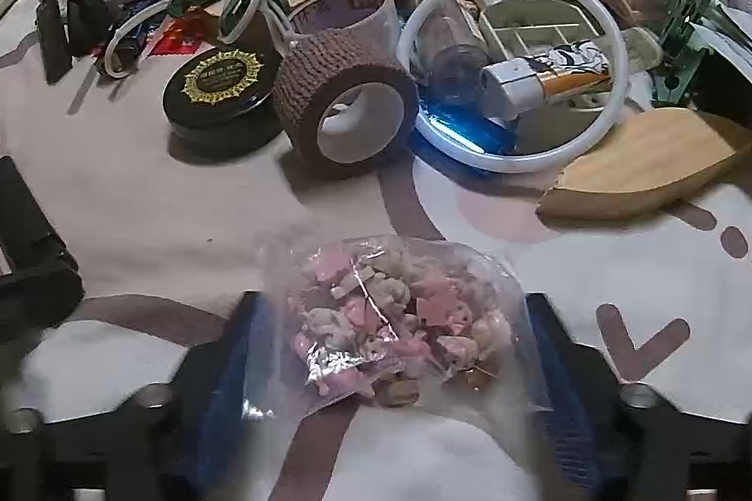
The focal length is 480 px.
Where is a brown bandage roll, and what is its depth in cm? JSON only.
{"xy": [346, 103], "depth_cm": 13.8}
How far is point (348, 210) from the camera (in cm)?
14.4
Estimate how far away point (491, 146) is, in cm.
16.0
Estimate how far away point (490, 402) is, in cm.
10.7
